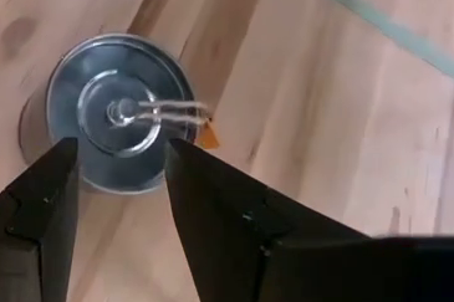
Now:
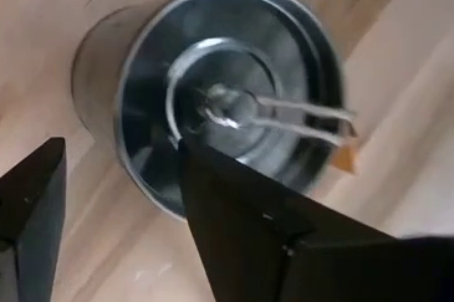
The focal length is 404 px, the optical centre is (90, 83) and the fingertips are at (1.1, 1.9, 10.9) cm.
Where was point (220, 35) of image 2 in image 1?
[108, 69]
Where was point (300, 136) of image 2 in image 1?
[172, 121]
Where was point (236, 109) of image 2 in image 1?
[127, 113]
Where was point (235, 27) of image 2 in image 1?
[118, 62]
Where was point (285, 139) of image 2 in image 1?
[164, 127]
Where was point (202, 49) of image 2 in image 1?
[98, 80]
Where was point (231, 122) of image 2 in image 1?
[126, 122]
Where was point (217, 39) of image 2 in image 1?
[106, 71]
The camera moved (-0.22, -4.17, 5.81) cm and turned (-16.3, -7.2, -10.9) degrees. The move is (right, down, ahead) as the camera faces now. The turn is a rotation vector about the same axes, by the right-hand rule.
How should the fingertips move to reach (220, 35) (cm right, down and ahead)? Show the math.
Same point in image 1: (108, 69)
Lens distortion: small
Corrected for the turn = (108, 69) rotated by (16.3, 7.2, 10.9) degrees = (176, -42)
Disparity in y = -42 - 35 = -77 px
Pixels from centre = -42 - 83 = -125 px
Depth = (focal length * move down - pixels from centre * move ahead) / disparity = (404 * (-4.17) - (-125) * 5.81) / (-77) = (-1684.68 - (-726.25)) / (-77) = -958.43 / (-77) = 12.4 cm
Right of the camera = (x - centre x) * depth / focal length = (220 - 90) * 12.4 / 404 = 4.0 cm
Down from the camera = (y - centre y) * depth / focal length = (35 - 83) * 12.4 / 404 = -1.5 cm
Offset = (right, down, depth) - fingertips = (4.0, -1.5, 12.4) - (1.1, 1.9, 10.9) = (2.9, -3.4, 1.5) cm
Between the fingers? no
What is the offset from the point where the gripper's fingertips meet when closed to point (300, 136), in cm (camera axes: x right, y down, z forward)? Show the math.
Same point in image 1: (172, 121)
Lens distortion: small
Corrected for the turn = (172, 121) rotated by (16.3, 7.2, 10.9) degrees = (230, 26)
Disparity in y = 26 - 136 = -110 px
Pixels from centre = 26 - 83 = -57 px
Depth = (focal length * move down - pixels from centre * move ahead) / disparity = (404 * (-4.17) - (-57) * 5.81) / (-110) = (-1684.68 - (-331.17)) / (-110) = -1353.51 / (-110) = 12.3 cm
Right of the camera = (x - centre x) * depth / focal length = (300 - 90) * 12.3 / 404 = 6.4 cm
Down from the camera = (y - centre y) * depth / focal length = (136 - 83) * 12.3 / 404 = 1.6 cm
Offset = (right, down, depth) - fingertips = (6.4, 1.6, 12.3) - (1.1, 1.9, 10.9) = (5.3, -0.3, 1.4) cm
Between the fingers? no
